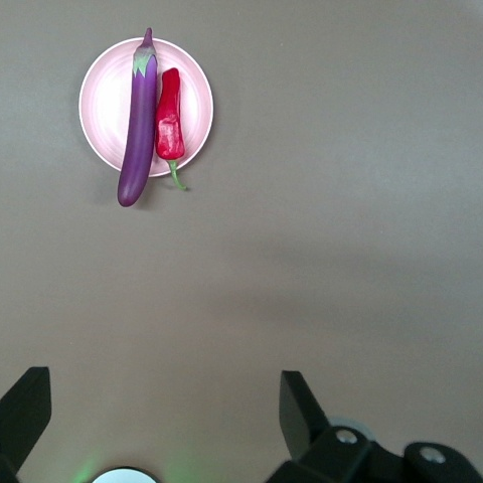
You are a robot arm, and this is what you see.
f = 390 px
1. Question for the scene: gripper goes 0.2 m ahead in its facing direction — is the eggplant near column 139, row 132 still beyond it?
Yes.
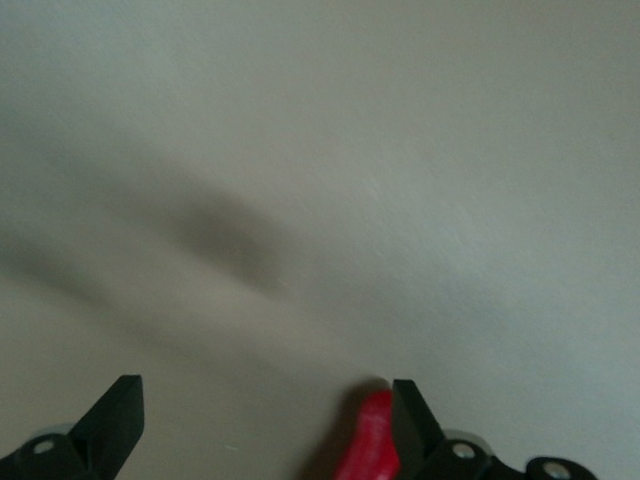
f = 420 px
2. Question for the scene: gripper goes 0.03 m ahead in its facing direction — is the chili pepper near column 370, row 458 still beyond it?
Yes.
